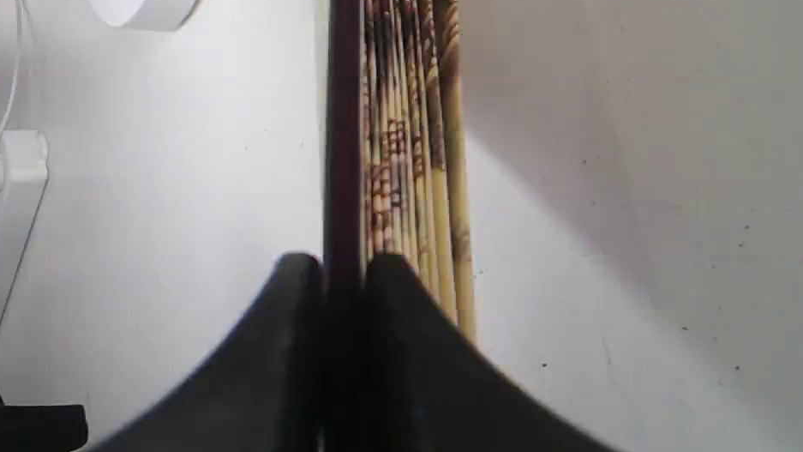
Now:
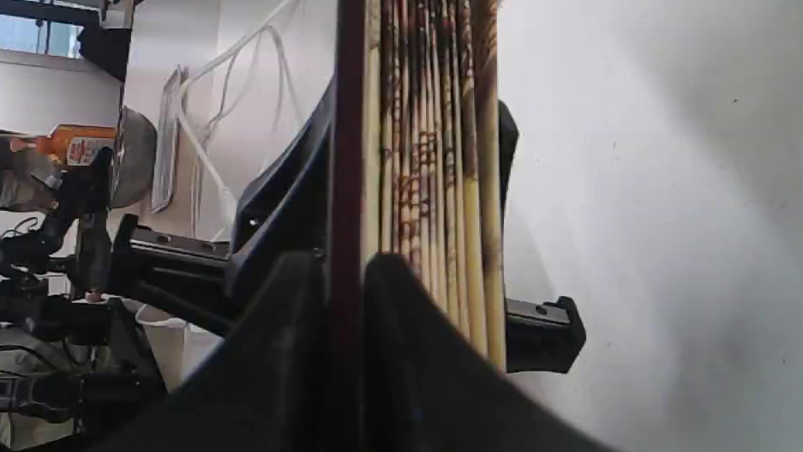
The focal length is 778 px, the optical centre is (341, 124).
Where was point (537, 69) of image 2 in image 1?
[239, 56]
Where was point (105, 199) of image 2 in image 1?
out of view
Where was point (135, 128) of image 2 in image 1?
out of view
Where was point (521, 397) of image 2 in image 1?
on the gripper
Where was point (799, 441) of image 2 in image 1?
hidden
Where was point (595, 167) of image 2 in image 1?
[286, 161]
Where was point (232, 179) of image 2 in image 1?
out of view
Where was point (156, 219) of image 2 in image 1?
out of view
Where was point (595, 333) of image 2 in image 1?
hidden
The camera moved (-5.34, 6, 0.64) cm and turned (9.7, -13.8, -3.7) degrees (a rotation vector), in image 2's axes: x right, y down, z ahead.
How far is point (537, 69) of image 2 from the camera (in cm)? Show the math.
Match in image 1: (239, 56)
Lens distortion: small
Without the rotation = (239, 56) rotated by (-9.7, 13.8, 3.7) degrees = (428, 188)
Shift in y = 188 - 69 = 119 px
Pixels from centre = 188 - 124 = 64 px
Depth = (focal length × move down - pixels from centre × move ahead) / shift = (778 × 6 - 64 × 0.64) / 119 = (4668 - 40.96) / 119 = 4627.04 / 119 = 38.9 cm
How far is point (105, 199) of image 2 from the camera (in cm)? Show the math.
Match in image 1: out of view, so can't triangulate
Depth ≈ 170.6 cm
